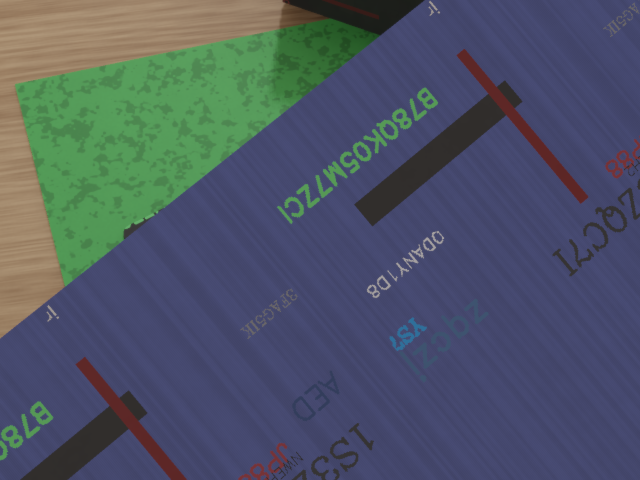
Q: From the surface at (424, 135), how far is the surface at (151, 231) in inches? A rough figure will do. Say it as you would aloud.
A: Two inches
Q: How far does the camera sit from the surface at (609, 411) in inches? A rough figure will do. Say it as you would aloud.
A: Fifteen inches
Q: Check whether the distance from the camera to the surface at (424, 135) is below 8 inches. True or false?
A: False
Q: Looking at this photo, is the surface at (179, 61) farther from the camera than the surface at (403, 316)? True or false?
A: True
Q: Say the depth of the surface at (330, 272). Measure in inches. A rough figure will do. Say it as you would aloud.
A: Fifteen inches
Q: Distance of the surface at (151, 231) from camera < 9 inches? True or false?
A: False
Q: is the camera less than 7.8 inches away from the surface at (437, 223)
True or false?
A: False
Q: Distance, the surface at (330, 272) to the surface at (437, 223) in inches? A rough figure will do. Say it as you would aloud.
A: One inch
